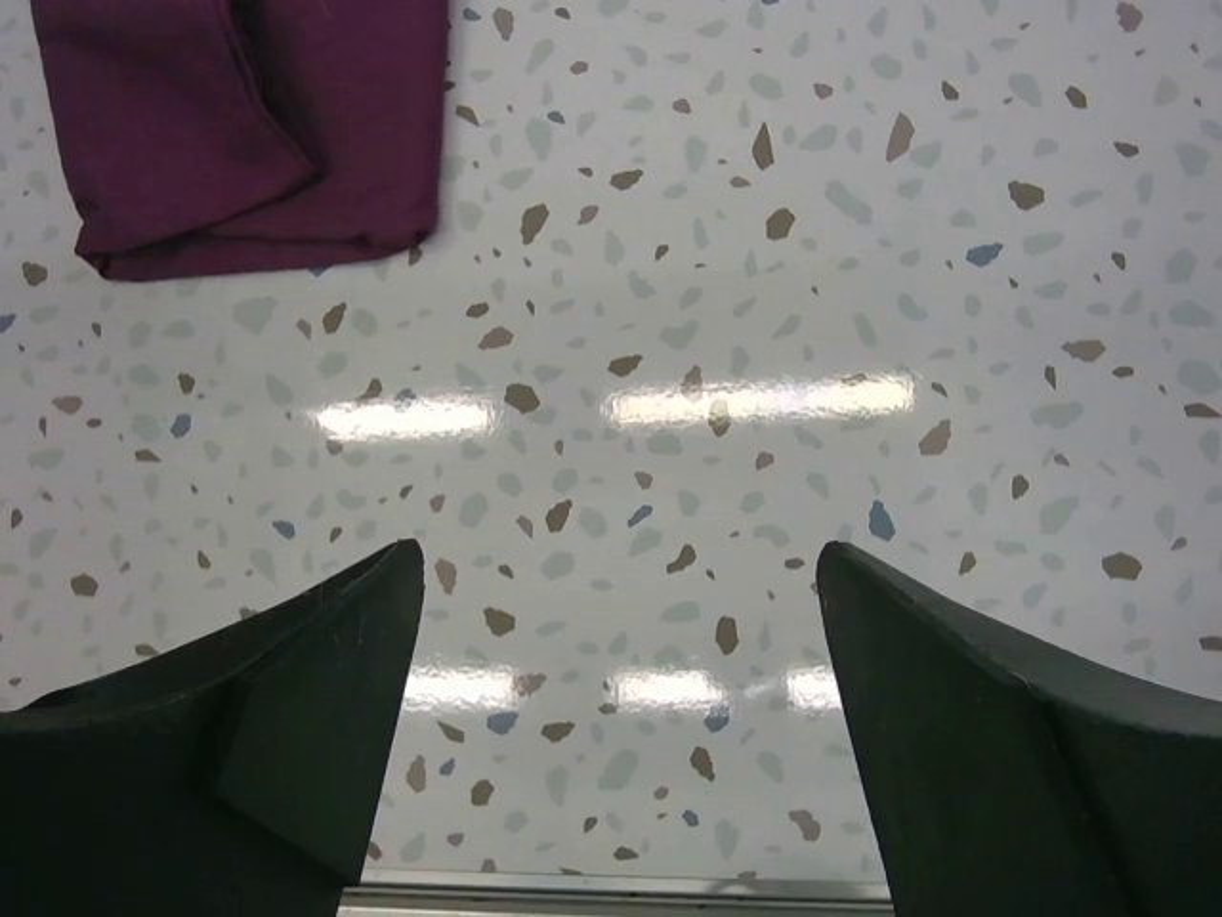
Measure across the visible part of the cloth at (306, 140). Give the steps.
Physical size ~ 23.7 cm
Edges: (58, 140), (440, 140)
Apparent size = 440 - 58 = 382 px
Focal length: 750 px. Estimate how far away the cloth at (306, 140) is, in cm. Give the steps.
Distance from the camera = focal length * physical size / apparent size = 750 * 23.7 / 382 = 46.5 cm
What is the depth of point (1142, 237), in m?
0.392
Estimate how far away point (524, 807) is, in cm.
42.0
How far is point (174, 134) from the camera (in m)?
0.441
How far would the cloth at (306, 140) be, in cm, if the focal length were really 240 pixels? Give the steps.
Distance from the camera = focal length * physical size / apparent size = 240 * 23.7 / 382 = 14.9 cm
